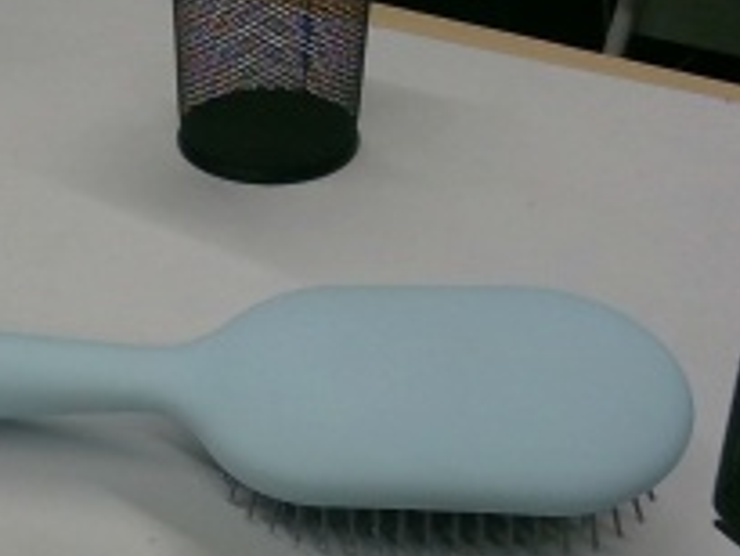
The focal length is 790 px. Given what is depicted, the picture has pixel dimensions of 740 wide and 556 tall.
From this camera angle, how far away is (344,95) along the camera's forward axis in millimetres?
328

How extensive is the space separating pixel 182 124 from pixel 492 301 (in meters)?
0.18

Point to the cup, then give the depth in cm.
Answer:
(272, 30), 29.2 cm

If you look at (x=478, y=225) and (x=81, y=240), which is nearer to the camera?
(x=81, y=240)

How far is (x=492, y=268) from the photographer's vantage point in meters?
0.29

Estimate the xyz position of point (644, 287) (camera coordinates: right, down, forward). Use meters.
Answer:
(0.096, 0.004, 0.294)

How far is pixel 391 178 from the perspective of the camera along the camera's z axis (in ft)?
1.12

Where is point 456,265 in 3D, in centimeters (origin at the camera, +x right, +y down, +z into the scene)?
(3.0, -0.4, 29.4)

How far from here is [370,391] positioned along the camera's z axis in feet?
0.59

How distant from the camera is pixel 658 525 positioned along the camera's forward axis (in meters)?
0.21

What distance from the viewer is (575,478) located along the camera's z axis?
17.4 cm

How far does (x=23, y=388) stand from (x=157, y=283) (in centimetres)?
8.3

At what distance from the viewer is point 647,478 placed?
0.18m

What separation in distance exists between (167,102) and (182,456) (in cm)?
22.6

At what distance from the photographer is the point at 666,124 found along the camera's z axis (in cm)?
40.5

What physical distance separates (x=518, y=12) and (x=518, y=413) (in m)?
1.82

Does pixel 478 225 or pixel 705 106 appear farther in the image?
pixel 705 106

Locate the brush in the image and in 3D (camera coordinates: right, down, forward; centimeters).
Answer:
(366, 388), at (-0.1, 2.5, 18.0)

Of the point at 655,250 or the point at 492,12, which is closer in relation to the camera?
the point at 655,250
